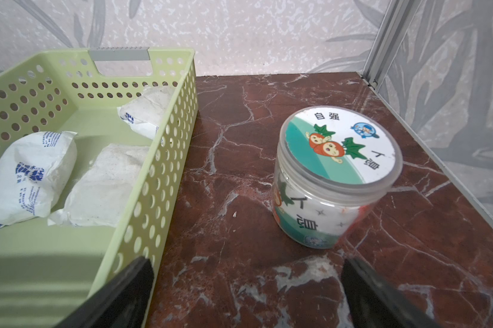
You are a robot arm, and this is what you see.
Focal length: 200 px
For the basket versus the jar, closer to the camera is the jar.
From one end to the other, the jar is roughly 0.11 m.
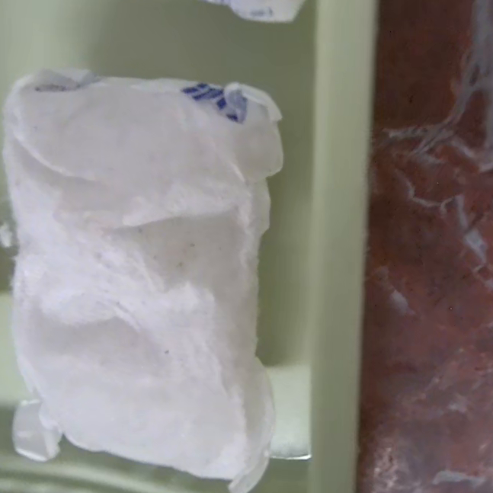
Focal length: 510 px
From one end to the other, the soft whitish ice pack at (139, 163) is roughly 0.09 m.
